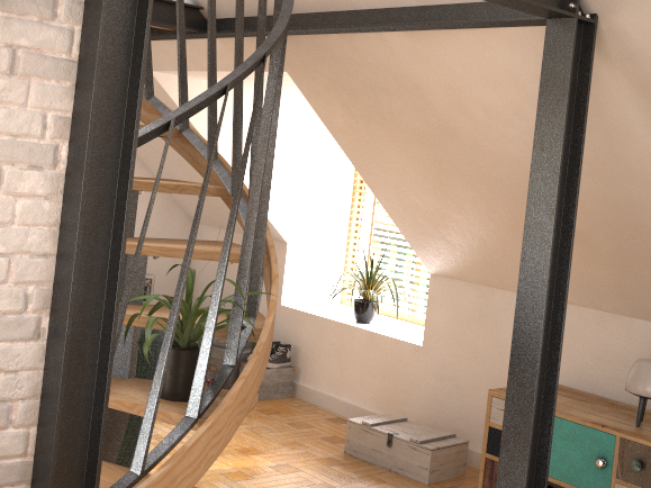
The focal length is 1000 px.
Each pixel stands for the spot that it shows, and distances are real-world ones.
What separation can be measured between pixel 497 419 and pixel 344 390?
1.90 metres

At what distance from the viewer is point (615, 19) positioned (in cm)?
366

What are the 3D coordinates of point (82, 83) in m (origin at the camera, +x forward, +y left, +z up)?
(2.42, 0.60, 0.39)

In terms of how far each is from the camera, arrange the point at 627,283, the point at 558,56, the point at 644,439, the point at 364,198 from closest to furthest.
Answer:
the point at 558,56 < the point at 644,439 < the point at 627,283 < the point at 364,198

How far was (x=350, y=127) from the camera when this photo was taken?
5.51 m

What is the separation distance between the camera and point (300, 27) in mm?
4790

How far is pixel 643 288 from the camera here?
5043mm

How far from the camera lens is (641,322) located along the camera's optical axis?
5.30 m

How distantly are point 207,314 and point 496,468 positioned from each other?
2.59m

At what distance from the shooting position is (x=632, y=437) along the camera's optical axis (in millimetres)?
4672

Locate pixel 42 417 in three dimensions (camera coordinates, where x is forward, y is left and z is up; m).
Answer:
(2.51, 0.70, -0.43)

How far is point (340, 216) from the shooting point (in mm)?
7812

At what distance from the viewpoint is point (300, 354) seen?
735cm

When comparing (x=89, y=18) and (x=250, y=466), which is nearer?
(x=89, y=18)

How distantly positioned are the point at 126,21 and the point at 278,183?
4.89 meters

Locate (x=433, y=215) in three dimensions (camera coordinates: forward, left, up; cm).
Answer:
(575, -62, 17)

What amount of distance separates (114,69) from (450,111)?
2.60 meters

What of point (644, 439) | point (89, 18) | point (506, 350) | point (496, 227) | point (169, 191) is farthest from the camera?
point (506, 350)

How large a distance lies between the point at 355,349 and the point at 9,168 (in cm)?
473

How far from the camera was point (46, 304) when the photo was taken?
249 cm

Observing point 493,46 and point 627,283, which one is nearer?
point 493,46

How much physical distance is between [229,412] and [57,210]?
3.32 feet

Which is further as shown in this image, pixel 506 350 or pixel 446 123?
pixel 506 350
